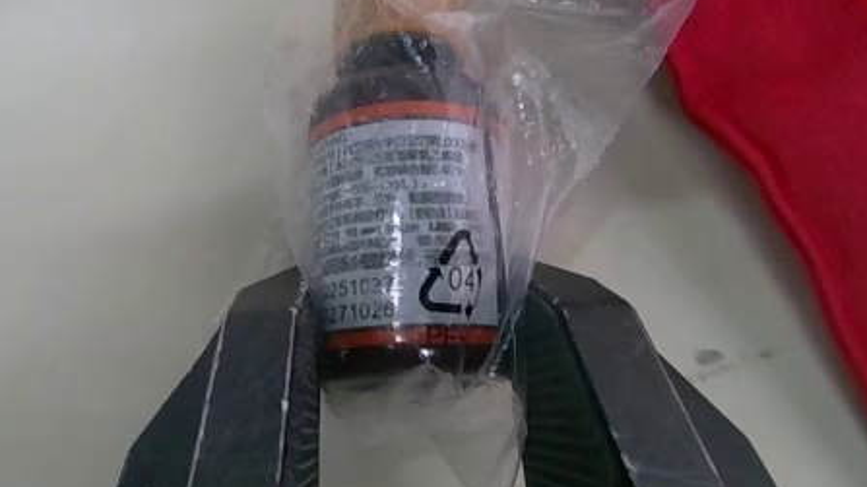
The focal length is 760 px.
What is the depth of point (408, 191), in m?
0.084
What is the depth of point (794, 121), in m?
0.117
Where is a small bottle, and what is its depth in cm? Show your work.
Location: (410, 286)
Endpoints: (313, 164), (494, 159)
Size in the image = √((494 - 313)² + (164 - 159)²) = 181 px
True size ≈ 2.1 cm
Distance from the camera = focal length × true size / size in the image = 760 × 2.1 / 181 = 8.8 cm
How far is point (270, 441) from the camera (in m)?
0.063
